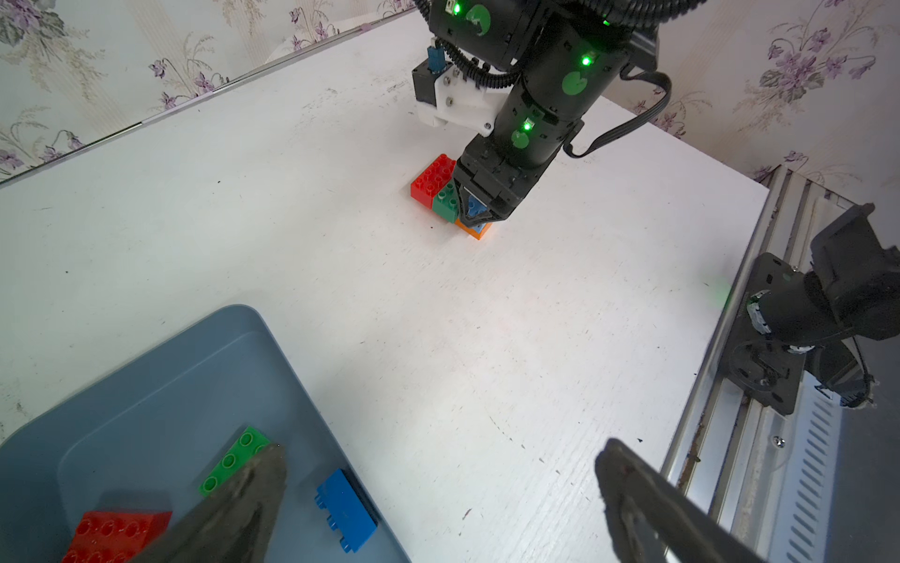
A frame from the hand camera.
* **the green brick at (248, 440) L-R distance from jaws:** left: 15.4 cm
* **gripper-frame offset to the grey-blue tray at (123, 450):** left: 26.1 cm, down: 14.5 cm, forward: 10.6 cm
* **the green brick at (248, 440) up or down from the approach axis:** down
